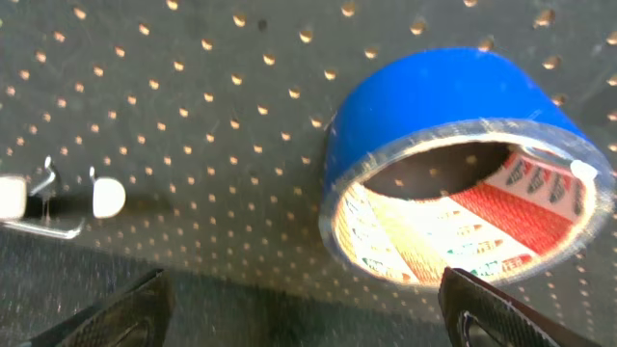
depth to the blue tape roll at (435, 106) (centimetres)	9.8
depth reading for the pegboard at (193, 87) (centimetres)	14.2
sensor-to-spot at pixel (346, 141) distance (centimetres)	11.9
